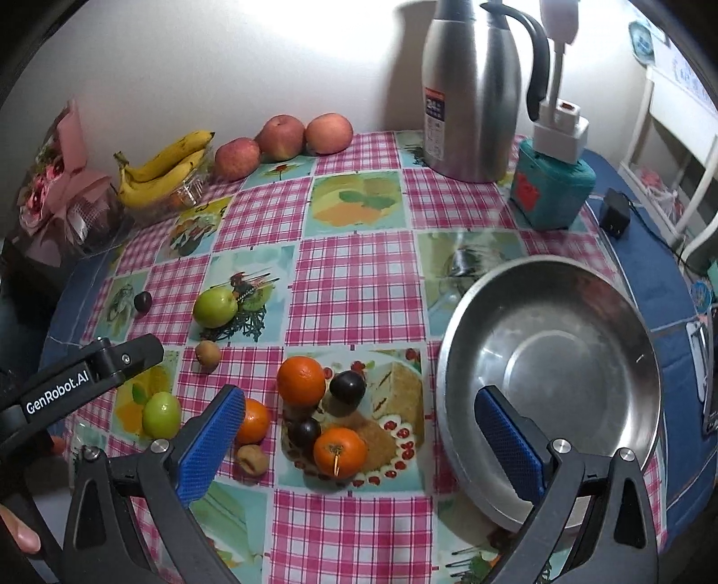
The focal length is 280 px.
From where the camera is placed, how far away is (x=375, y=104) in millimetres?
361

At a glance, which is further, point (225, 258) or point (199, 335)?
point (225, 258)

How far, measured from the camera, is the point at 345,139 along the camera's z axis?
358mm

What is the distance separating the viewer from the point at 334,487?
17.4 cm

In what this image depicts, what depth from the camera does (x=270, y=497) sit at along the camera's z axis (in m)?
0.17

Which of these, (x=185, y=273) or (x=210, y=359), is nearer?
(x=210, y=359)

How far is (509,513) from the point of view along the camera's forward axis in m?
0.12

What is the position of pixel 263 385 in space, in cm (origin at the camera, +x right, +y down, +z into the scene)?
(-8.1, 6.6, 22.2)

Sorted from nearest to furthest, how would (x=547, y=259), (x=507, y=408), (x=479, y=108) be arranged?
(x=507, y=408), (x=547, y=259), (x=479, y=108)

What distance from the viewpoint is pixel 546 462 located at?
2.18 inches

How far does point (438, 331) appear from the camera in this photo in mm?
222

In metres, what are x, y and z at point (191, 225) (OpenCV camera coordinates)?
(-0.251, -0.125, 0.347)

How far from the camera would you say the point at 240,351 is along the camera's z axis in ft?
0.79

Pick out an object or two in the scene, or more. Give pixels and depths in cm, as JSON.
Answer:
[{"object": "checked tablecloth", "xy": [355, 279], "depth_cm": 25.8}, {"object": "steel bowl", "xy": [550, 382], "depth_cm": 18.4}]

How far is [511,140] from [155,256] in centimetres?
52.3

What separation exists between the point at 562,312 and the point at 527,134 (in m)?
0.39

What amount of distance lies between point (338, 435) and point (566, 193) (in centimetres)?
30.4

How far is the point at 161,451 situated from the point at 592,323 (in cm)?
31.8
